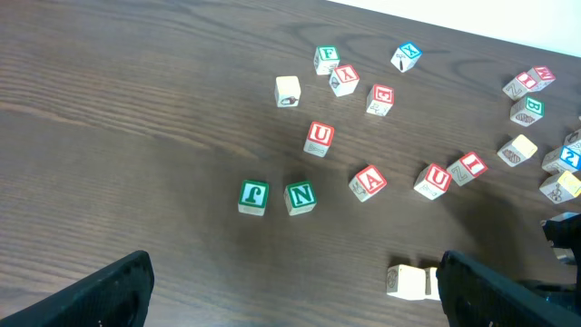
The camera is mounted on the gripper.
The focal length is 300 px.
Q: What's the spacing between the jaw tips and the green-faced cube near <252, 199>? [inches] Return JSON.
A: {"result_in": 9.3}
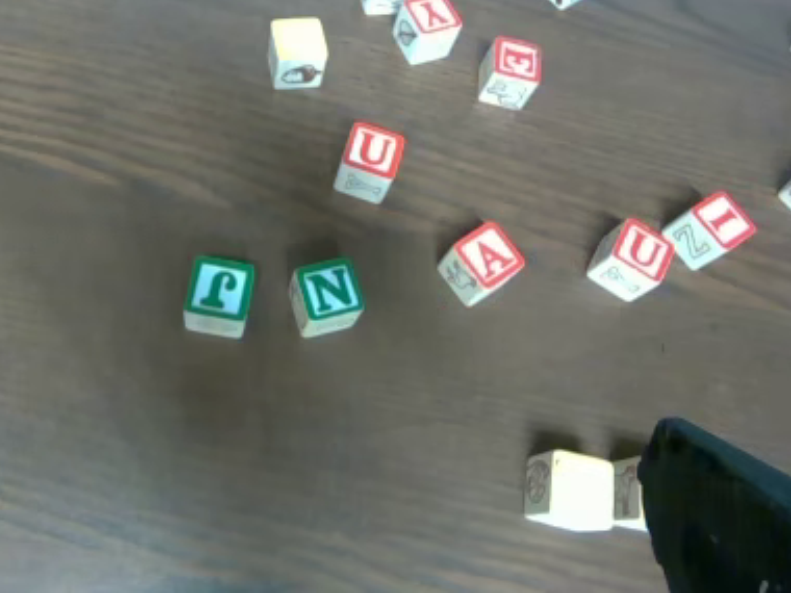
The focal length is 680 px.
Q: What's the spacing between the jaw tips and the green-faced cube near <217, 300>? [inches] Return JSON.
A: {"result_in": 9.3}
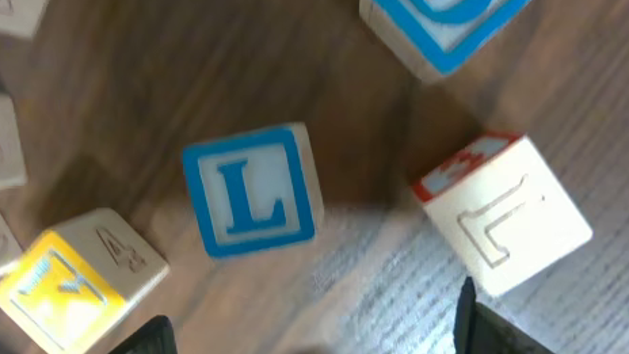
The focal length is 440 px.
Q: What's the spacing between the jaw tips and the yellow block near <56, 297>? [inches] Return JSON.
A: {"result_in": 3.0}
